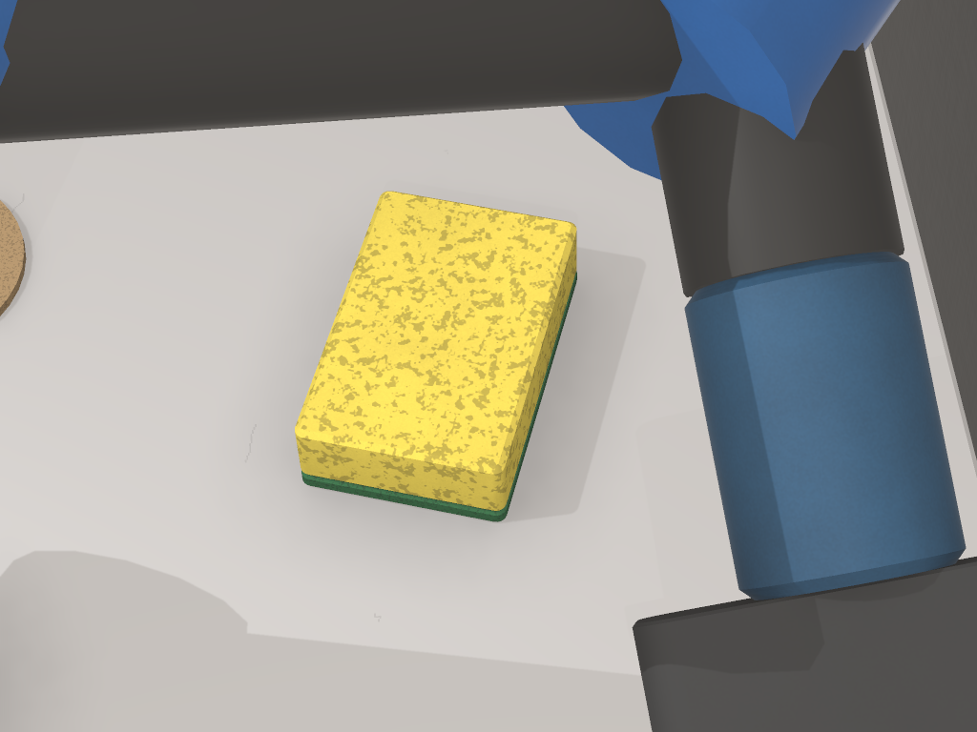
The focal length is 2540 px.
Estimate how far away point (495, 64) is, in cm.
54.2
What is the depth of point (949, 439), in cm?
88.6
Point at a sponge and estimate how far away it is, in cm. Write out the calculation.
Pixel: (439, 355)
Edge pixels: (334, 322), (545, 385)
Apparent size = sqrt((545 - 334)^2 + (385 - 322)^2) = 220 px
Actual size ≈ 7.7 cm
Distance from the camera = focal length * actual size / apparent size = 2540 * 7.7 / 220 = 88.9 cm
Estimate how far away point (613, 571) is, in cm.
85.8
